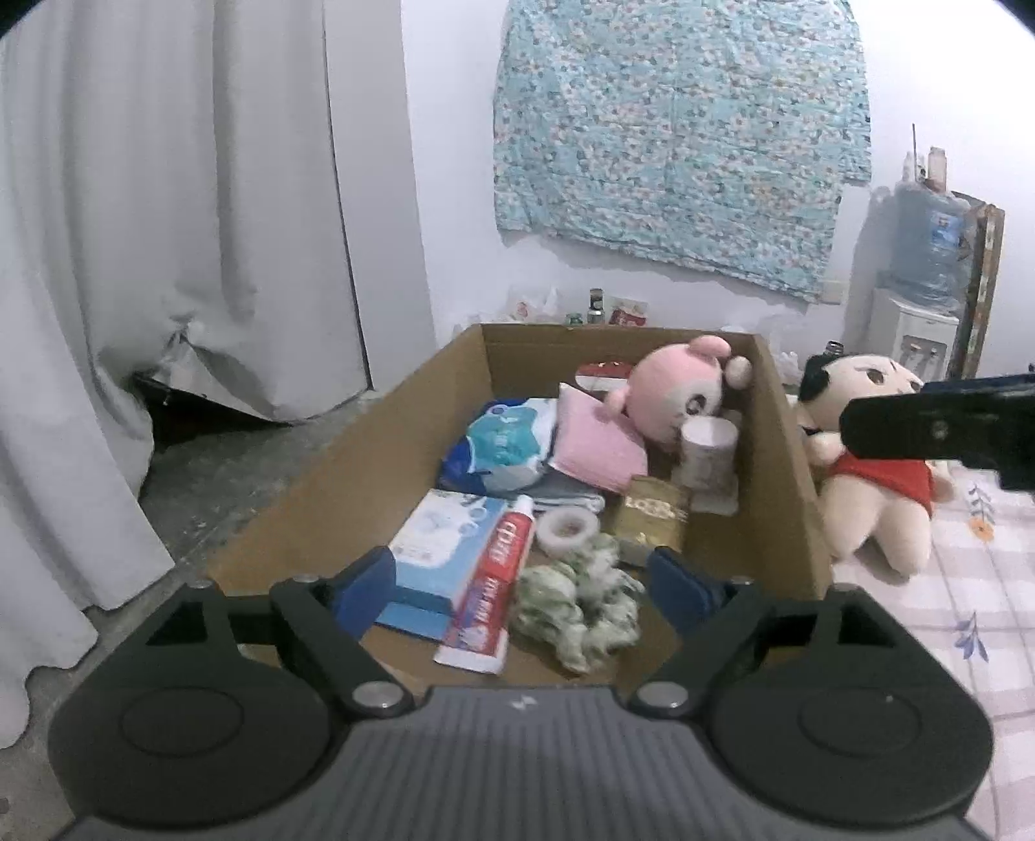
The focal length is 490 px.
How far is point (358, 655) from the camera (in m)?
0.069
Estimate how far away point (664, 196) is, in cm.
153.6
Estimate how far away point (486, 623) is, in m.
0.296
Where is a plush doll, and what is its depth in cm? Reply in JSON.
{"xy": [677, 383], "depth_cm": 39.5}
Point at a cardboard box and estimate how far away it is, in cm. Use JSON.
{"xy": [372, 477], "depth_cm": 33.9}
